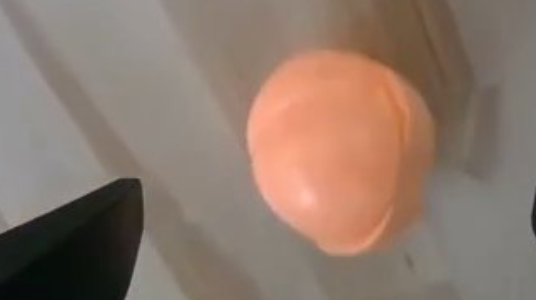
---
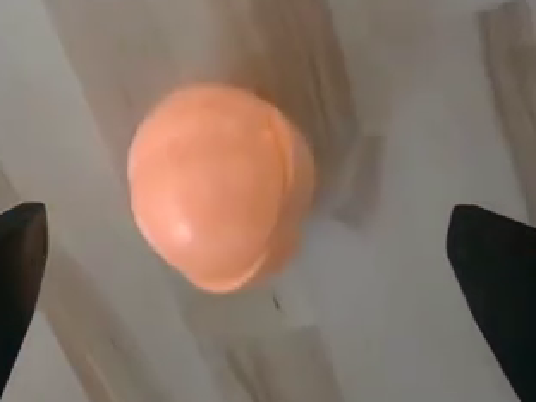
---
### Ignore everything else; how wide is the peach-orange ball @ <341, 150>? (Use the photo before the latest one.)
~2 inches

